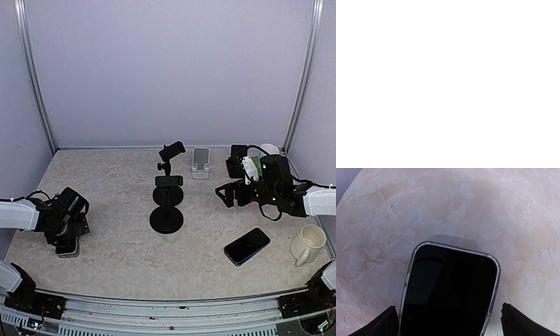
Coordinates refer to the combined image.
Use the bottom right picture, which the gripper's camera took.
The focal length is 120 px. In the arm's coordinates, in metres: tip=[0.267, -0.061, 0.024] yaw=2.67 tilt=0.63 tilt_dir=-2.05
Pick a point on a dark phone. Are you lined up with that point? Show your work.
Dark phone: pixel (449, 294)
Where the gripper would land if it went straight down: (449, 312)
Offset right in the picture ≈ 0.001 m
Offset up in the picture ≈ 0.016 m
Picture right, in the arm's axes = (cos(yaw), sin(yaw)) = (cos(2.67), sin(2.67)) = (-0.891, 0.454)
Picture up, in the arm's axes = (-sin(yaw), cos(yaw)) = (-0.454, -0.891)
Move = offset right × picture right + offset up × picture up = 0.001 × (-0.891, 0.454) + 0.016 × (-0.454, -0.891) = (-0.008, -0.014) m
Target = tip + move = (0.267, -0.061) + (-0.008, -0.014) = (0.259, -0.075) m
Length of the move = √((-0.008)² + (-0.014)²) = 0.016 m
Lined up (within 0.02 m)? 0.016 < 0.02, so yes
